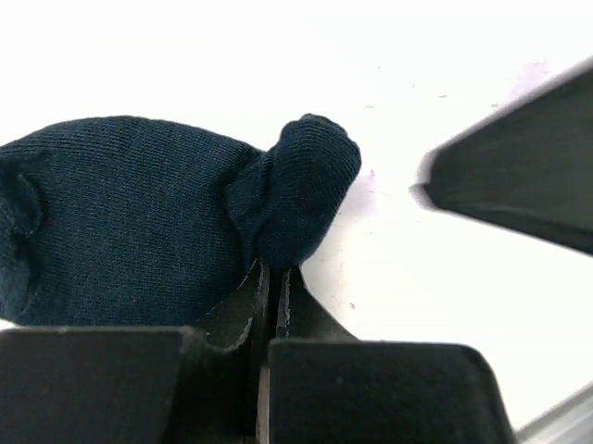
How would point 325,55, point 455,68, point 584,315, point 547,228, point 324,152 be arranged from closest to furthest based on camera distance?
point 547,228, point 324,152, point 325,55, point 455,68, point 584,315

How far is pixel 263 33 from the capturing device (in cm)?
15.1

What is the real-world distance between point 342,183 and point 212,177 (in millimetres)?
47

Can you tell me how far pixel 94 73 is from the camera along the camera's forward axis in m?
0.130

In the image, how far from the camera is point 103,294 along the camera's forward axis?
0.126m

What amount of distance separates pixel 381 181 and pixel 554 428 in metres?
0.221

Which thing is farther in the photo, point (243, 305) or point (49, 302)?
point (49, 302)

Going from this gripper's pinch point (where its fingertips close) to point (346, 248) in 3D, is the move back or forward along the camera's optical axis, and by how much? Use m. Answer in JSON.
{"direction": "forward", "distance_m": 0.026}

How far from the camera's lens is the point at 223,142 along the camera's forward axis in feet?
0.440

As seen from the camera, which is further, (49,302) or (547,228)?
(49,302)

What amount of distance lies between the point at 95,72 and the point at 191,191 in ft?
0.181

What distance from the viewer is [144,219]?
0.419ft

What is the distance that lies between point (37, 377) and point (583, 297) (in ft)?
1.019

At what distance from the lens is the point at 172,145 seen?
12.9cm

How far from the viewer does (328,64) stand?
163mm

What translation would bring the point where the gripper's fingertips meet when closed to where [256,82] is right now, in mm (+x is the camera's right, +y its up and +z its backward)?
(-10, 77, -2)

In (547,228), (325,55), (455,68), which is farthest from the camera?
(455,68)

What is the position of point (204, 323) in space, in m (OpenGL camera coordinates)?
(-0.020, -0.022, -0.081)

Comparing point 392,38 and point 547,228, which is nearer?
point 547,228

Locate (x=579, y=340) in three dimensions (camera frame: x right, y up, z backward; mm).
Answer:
(198, -81, -250)

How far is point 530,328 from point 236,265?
203 mm

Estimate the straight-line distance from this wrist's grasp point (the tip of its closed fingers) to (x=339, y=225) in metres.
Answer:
0.039

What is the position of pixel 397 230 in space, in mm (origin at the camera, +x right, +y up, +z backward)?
(52, -3, -185)

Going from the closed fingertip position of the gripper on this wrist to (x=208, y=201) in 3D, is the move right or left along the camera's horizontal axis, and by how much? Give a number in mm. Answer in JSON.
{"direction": "left", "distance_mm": 26}

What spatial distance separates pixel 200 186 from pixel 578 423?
0.307 m

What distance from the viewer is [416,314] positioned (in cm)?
19.5

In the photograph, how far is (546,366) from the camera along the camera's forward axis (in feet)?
0.786
